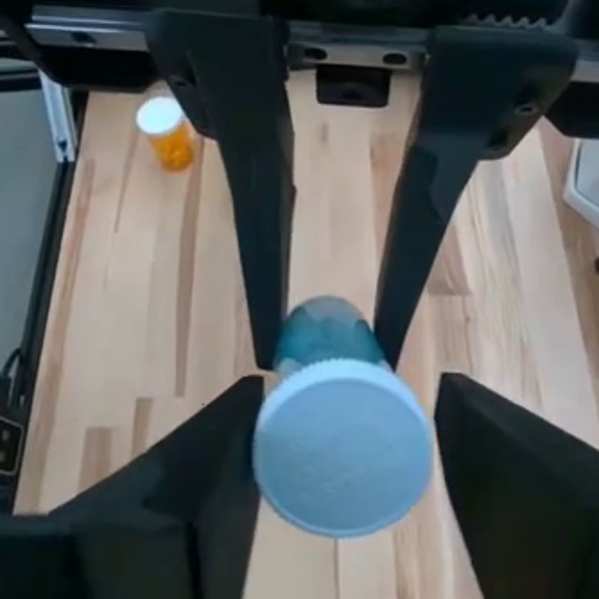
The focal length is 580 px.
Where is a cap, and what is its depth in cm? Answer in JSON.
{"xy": [345, 434], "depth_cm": 8.5}
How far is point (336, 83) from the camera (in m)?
0.16
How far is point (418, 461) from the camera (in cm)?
8.5
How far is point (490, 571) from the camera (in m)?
0.08
